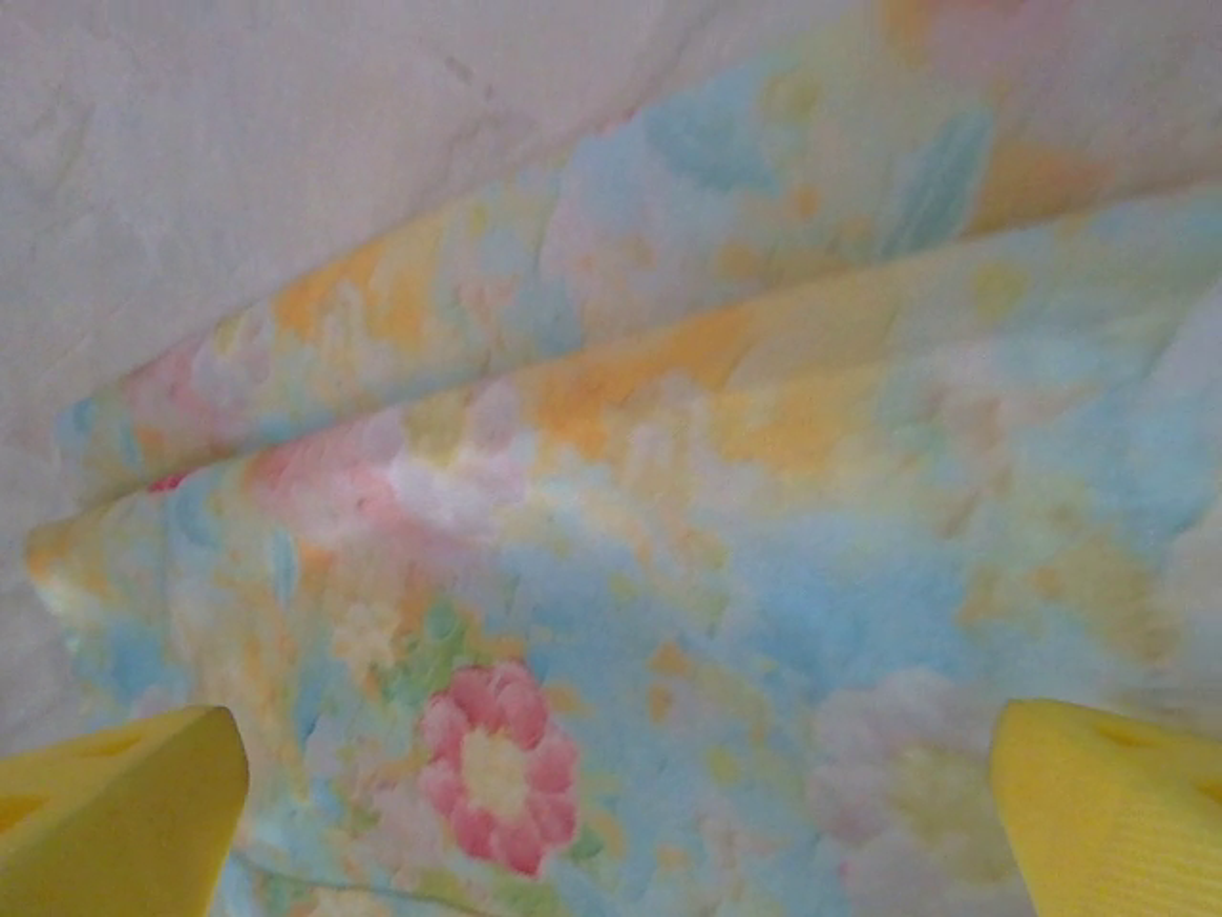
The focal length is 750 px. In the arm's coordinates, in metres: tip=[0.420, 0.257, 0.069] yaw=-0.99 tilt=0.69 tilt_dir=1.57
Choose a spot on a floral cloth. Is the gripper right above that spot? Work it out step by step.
Floral cloth: pixel (646, 621)
Going straight down, the gripper lands at: (776, 629)
Offset right in the picture ≈ -0.027 m
Offset up in the picture ≈ -0.003 m
Picture right, in the arm's axes = (cos(yaw), sin(yaw)) = (cos(-0.99), sin(-0.99)) = (0.549, -0.836)
Picture up, in the arm's axes = (-sin(yaw), cos(yaw)) = (0.836, 0.549)
Move = offset right · picture right + offset up · picture up = -0.027 · (0.549, -0.836) + (-0.003) · (0.836, 0.549) = (-0.017, 0.021) m
Goal = tip + move = (0.420, 0.257) + (-0.017, 0.021) = (0.403, 0.278) m
Length of the move = √((-0.017)² + 0.021²) = 0.027 m
Lined up (within 0.02 m)? 0.027 ≥ 0.02, so no
